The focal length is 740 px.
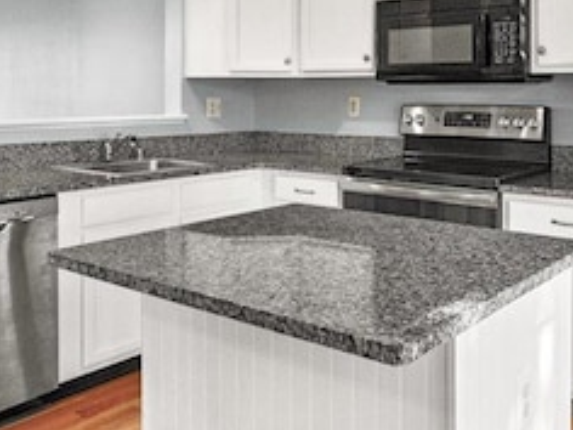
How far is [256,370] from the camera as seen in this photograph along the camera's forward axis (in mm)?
1545

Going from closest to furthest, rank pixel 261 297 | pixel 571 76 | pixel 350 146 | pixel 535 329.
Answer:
pixel 261 297, pixel 535 329, pixel 571 76, pixel 350 146

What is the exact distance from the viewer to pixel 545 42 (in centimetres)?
314

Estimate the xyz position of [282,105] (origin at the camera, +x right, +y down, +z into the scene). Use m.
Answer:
(-0.03, -0.68, 4.54)

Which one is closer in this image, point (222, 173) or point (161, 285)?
point (161, 285)

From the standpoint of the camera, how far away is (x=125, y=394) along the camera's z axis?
10.6 feet

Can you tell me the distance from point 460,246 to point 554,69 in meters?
1.79

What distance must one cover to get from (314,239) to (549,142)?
6.92 ft

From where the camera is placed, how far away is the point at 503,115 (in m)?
3.54

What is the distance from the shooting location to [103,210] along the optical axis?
3.08 m

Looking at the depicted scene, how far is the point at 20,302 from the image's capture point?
113 inches

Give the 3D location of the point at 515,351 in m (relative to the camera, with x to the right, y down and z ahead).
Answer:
(0.45, 0.26, 1.50)

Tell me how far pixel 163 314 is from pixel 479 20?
2.19 metres

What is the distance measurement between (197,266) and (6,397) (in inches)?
69.3

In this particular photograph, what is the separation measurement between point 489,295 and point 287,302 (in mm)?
342

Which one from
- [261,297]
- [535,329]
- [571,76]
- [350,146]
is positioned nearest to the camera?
[261,297]

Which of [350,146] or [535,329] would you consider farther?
[350,146]

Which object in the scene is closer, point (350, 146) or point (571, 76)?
point (571, 76)

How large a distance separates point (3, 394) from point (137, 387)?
0.62 metres

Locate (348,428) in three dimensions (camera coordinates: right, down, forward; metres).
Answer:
(0.11, 0.39, 1.42)

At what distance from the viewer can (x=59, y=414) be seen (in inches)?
119

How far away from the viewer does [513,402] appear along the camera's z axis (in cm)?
151

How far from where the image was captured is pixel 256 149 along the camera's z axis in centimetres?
464
